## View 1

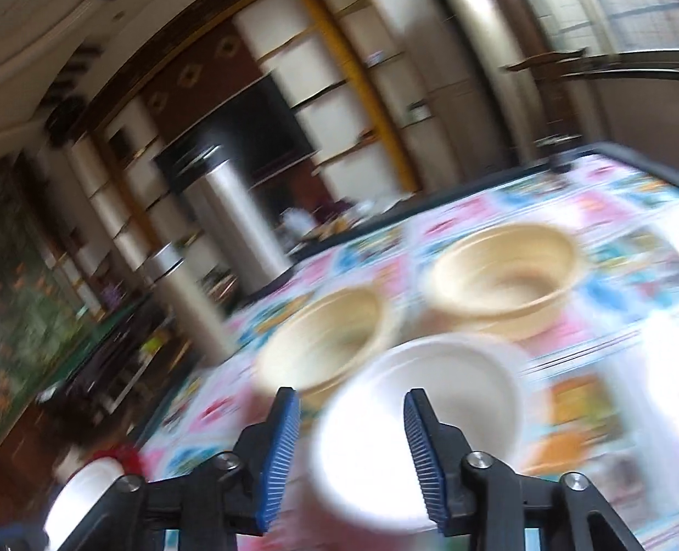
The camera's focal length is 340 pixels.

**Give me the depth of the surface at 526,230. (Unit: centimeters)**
29.1 centimetres

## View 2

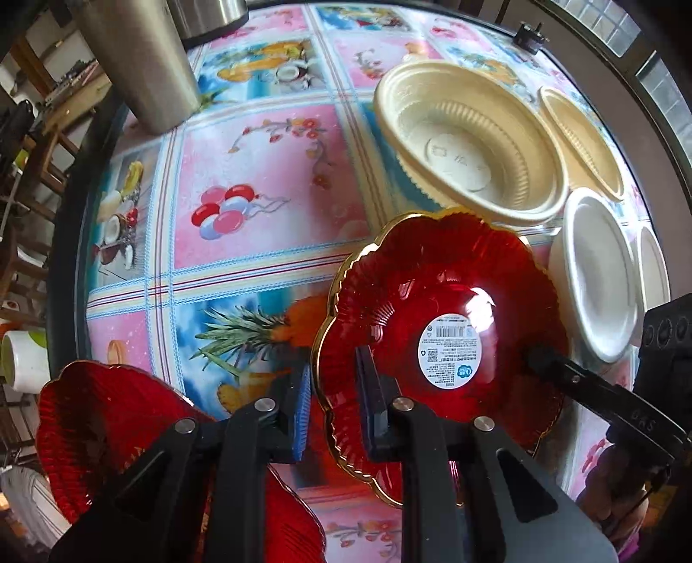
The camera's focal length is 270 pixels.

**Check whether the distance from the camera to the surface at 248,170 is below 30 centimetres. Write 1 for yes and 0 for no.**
1

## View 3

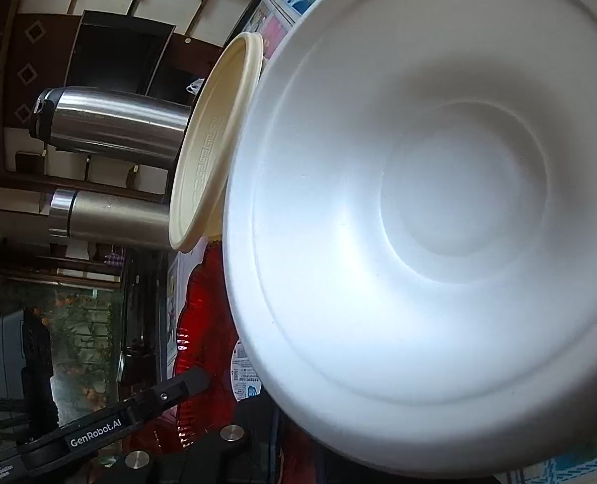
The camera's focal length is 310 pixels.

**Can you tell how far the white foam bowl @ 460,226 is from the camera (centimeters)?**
7.6 centimetres

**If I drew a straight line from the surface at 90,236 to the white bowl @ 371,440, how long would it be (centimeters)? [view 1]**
385.8 centimetres

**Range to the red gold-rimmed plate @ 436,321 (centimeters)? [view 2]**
14.1 centimetres

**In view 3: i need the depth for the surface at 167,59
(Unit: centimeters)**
186.2 centimetres

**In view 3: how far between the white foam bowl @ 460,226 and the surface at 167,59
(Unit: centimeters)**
246.4 centimetres

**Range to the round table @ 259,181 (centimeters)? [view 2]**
16.4 centimetres

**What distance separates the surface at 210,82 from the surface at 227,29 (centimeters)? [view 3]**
222.9 centimetres

